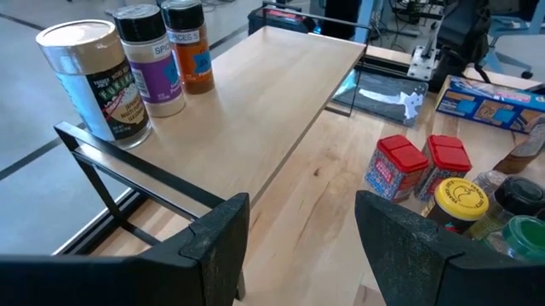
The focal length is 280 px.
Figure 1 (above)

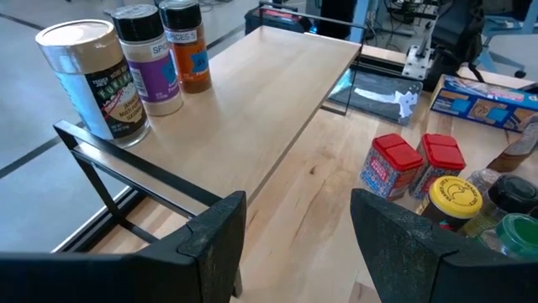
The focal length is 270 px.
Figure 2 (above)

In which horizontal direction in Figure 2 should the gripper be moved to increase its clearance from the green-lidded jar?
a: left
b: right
a
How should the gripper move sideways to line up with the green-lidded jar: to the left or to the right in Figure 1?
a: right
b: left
a
